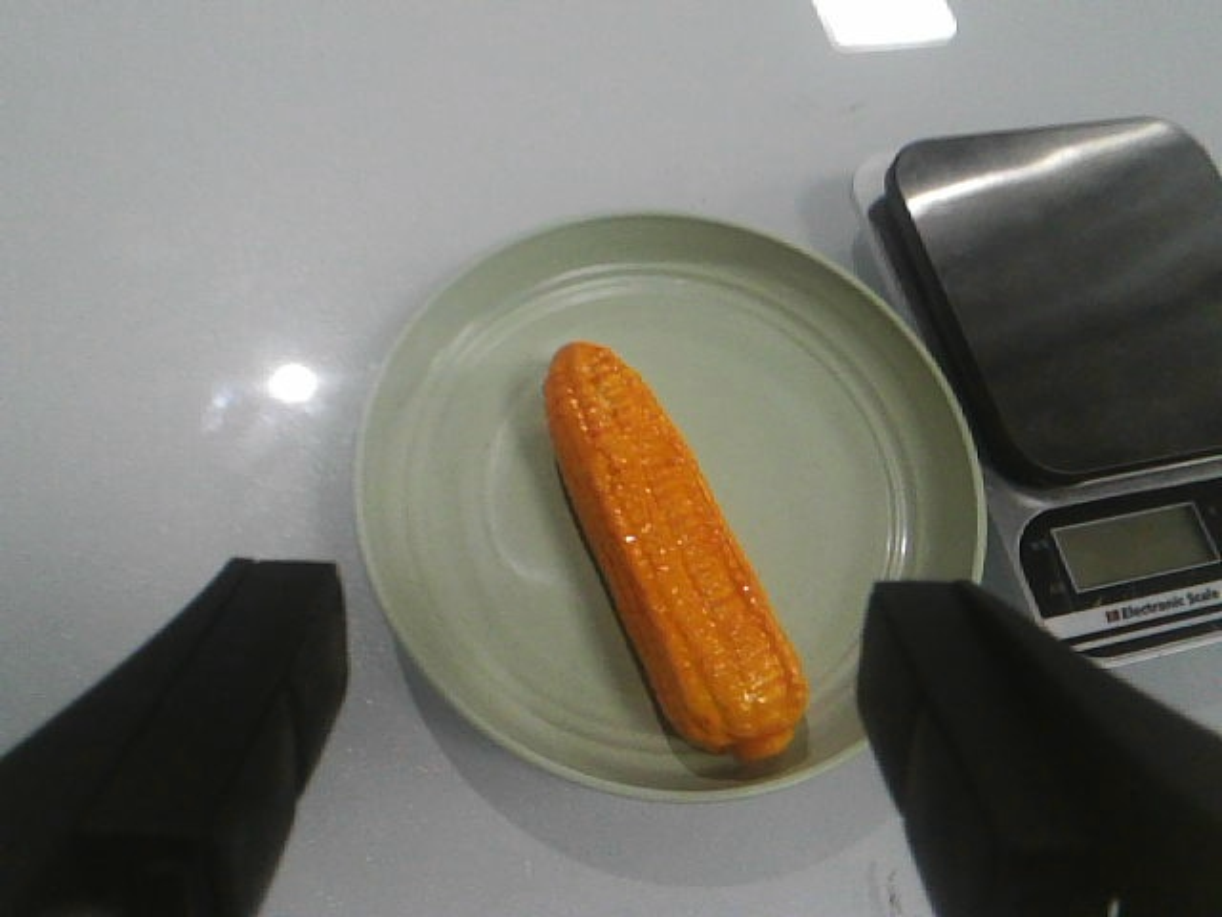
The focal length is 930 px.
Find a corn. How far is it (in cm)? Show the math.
Pixel: (669, 545)
Edge pixels: (561, 349), (767, 761)
Size in pixels = sqrt((767 - 561)**2 + (761 - 349)**2) = 461 px
True size ~ 13.7 cm
Distance = focal length * true size / size in pixels = 930 * 13.7 / 461 = 27.6 cm
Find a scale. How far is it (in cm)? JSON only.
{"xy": [1070, 308], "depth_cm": 32.9}
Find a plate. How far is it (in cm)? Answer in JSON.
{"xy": [461, 575], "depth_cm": 28.9}
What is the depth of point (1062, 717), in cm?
8.1
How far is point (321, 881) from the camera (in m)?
0.257
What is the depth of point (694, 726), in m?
0.253
